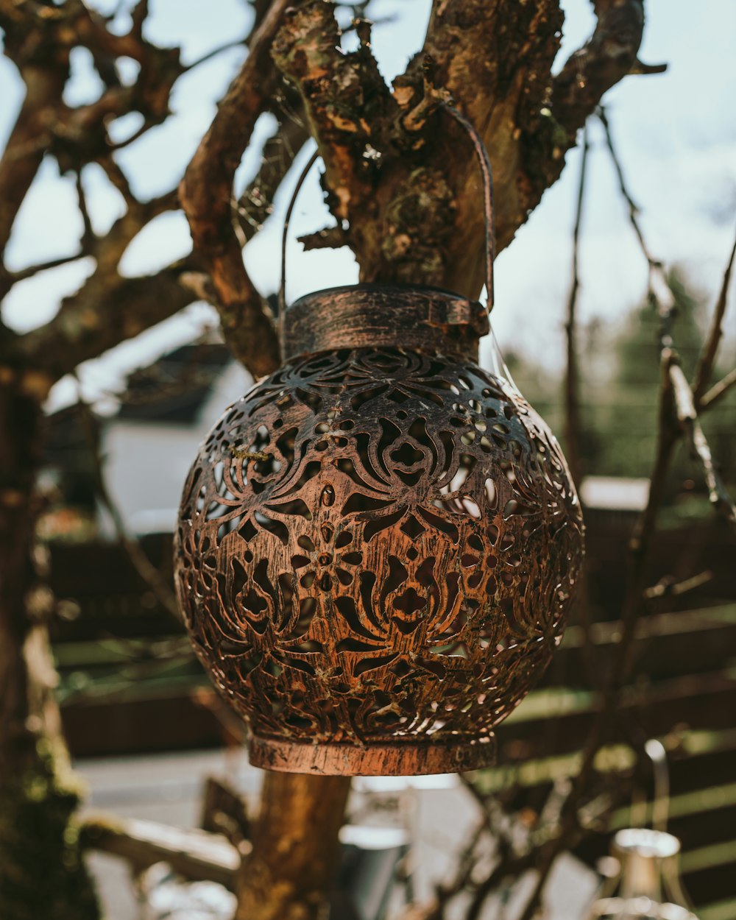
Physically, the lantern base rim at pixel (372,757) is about 9.5 cm in length.
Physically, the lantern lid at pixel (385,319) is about 8.4 cm in length.
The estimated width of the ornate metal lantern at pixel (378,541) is 15.5 cm.
